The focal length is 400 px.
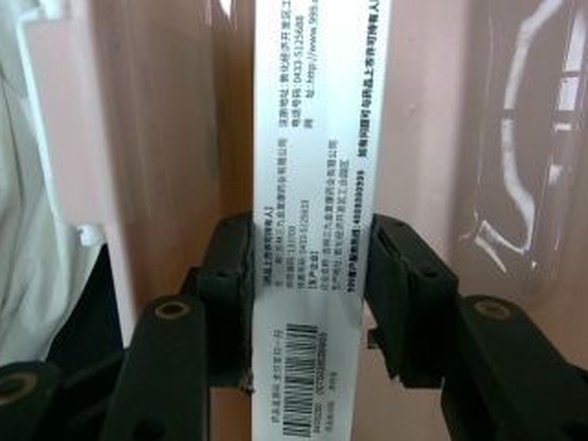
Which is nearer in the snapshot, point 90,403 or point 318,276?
point 90,403

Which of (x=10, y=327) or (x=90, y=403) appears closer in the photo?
(x=90, y=403)

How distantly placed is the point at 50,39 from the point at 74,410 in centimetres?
5.7

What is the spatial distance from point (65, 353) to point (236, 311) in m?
0.284

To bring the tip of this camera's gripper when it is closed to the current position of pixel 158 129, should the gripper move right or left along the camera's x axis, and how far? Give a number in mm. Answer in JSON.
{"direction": "left", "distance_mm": 31}

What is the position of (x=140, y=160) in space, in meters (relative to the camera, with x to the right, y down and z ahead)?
(-0.028, -0.011, 0.072)

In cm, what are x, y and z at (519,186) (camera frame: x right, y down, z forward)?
(10.2, -1.6, 18.6)

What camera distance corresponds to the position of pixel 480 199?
0.188m

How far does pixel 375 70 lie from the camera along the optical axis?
0.245 feet

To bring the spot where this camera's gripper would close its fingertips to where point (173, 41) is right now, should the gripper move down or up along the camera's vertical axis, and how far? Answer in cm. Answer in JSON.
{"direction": "up", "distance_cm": 4.6}

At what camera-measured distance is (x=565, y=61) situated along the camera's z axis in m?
0.170

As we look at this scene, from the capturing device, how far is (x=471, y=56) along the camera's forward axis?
171 millimetres

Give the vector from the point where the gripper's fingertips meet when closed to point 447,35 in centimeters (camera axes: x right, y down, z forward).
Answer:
(6.1, -8.4, 5.7)

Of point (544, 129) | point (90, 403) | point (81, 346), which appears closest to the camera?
point (90, 403)

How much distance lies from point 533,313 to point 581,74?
0.112m

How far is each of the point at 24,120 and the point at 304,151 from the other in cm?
19.7

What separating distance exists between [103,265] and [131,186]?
22.9 centimetres

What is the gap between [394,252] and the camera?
7.9 centimetres

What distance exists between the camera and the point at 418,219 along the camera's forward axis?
0.631ft

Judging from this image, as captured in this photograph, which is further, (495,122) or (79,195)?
(495,122)

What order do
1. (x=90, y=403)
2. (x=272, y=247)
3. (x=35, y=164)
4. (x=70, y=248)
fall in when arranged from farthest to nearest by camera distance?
(x=70, y=248)
(x=35, y=164)
(x=272, y=247)
(x=90, y=403)

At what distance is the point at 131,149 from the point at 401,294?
5.5 cm

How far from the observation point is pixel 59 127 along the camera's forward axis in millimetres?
62

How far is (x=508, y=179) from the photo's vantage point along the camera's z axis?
0.185 metres

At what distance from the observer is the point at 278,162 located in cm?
7.8

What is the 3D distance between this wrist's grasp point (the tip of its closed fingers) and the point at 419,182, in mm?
96

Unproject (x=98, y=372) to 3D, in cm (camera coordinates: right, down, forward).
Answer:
(-3.2, 2.5, 6.4)
